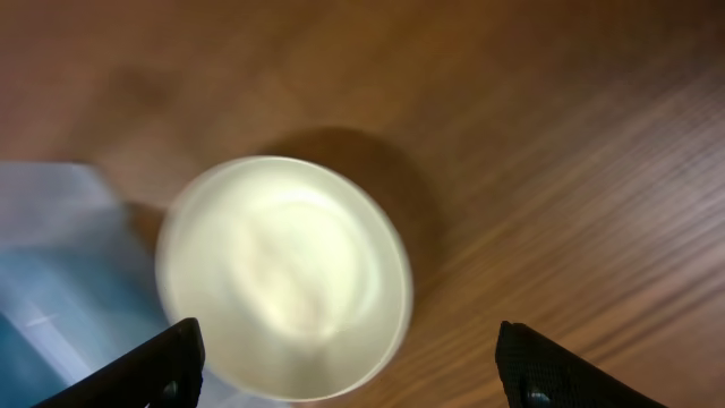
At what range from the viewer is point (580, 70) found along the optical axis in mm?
263

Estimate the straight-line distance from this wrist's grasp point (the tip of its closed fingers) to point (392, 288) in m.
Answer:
0.214

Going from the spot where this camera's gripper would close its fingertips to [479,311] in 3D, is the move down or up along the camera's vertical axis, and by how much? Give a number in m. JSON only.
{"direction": "down", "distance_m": 0.056}

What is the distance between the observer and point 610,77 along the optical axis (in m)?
0.261

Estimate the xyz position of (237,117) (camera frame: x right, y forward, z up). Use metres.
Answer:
(-0.104, 0.314, 0.073)

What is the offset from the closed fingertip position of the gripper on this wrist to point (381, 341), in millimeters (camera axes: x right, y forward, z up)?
(18, 209, -80)

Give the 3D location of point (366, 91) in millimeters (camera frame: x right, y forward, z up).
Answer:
(6, 292, 88)

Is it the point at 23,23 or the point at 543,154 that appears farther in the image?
the point at 23,23

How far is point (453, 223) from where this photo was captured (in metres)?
0.298

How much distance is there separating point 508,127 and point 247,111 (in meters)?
0.211

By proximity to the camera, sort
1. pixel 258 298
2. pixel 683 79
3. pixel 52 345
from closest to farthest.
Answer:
pixel 683 79, pixel 258 298, pixel 52 345

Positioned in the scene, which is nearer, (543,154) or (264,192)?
(543,154)

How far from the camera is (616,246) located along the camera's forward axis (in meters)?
0.280

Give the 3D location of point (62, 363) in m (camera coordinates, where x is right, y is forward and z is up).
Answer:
(-0.287, 0.352, -0.155)

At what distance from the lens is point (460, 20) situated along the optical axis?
0.271m

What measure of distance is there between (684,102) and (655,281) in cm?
13.3

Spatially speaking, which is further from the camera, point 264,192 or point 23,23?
point 23,23

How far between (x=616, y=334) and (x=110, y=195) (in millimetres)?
462

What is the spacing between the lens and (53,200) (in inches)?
13.99

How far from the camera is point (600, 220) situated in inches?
10.96

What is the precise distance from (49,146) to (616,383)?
18.02 inches

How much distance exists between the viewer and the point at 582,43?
26.0cm

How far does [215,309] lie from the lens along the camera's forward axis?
12.69 inches

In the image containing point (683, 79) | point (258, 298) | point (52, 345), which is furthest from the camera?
point (52, 345)

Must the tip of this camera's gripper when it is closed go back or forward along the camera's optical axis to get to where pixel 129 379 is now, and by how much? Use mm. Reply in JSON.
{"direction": "back", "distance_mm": 31}

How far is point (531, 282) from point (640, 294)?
0.264ft

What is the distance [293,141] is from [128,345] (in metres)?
0.266
